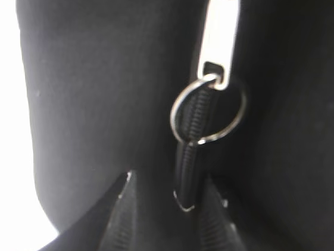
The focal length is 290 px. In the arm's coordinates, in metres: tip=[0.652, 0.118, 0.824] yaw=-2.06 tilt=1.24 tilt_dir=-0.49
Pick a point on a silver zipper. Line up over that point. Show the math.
Silver zipper: at (208, 101)
Where the gripper would land: (168, 192)
Error right in the picture ≈ 0.012 m
Error up in the picture ≈ 0.004 m
Picture right, in the arm's axes = (cos(yaw), sin(yaw)) = (cos(-2.06), sin(-2.06)) = (-0.470, -0.883)
Picture up, in the arm's axes = (-sin(yaw), cos(yaw)) = (0.883, -0.470)
Move = error right × picture right + error up × picture up = 0.012 × (-0.470, -0.883) + 0.004 × (0.883, -0.470) = (-0.002, -0.012) m
Target = tip + move = (0.652, 0.118) + (-0.002, -0.012) = (0.650, 0.106) m
Distance to move = √((-0.002)² + (-0.012)²) = 0.012 m
Lined up already (within 0.02 m)? 0.012 < 0.02, so yes
